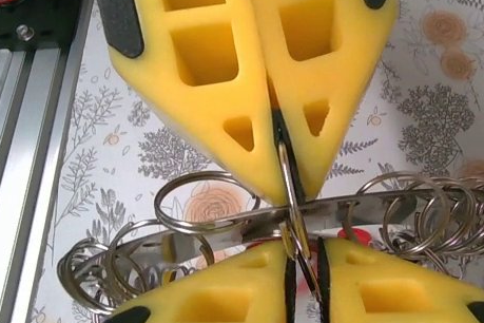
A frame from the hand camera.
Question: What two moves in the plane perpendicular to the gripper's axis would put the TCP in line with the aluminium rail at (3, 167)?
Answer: 8.8 inches left / 4.0 inches down

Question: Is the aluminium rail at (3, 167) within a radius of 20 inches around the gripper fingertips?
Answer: yep

